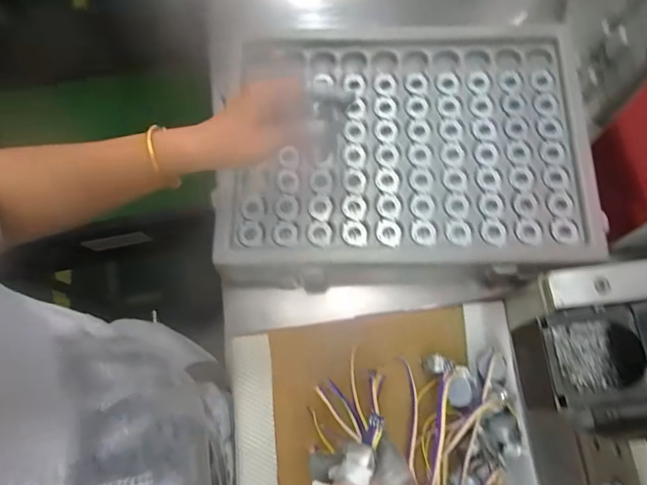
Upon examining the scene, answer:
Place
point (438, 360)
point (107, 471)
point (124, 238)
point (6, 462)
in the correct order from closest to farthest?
point (6, 462)
point (107, 471)
point (438, 360)
point (124, 238)

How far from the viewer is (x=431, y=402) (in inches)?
15.64

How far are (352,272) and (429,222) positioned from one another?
96 mm

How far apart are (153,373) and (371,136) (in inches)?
13.29

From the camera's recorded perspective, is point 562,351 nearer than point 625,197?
Yes

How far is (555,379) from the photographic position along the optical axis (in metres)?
0.241

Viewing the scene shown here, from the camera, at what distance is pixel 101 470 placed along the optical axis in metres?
0.222

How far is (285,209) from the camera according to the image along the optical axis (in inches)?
18.63

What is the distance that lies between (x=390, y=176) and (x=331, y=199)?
69 mm

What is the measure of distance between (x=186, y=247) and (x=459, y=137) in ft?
1.642

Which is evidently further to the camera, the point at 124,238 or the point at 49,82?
the point at 49,82

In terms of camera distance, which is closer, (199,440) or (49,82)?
(199,440)

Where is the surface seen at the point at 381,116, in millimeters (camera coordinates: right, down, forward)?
(67, -143, 500)

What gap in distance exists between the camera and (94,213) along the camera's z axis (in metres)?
0.414

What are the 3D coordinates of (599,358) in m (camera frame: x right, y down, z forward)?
(0.190, 0.080, 0.292)

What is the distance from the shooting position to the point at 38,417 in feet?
0.702

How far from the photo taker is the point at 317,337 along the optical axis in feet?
1.421

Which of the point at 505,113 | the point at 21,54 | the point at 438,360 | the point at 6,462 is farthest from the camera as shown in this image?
the point at 21,54

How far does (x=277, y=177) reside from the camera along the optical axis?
47.9cm

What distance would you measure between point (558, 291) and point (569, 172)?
0.684 ft

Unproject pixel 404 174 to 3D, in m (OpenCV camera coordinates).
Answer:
(0.088, -0.074, 0.478)

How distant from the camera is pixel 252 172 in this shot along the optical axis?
1.590 ft

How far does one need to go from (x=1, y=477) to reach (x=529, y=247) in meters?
0.429
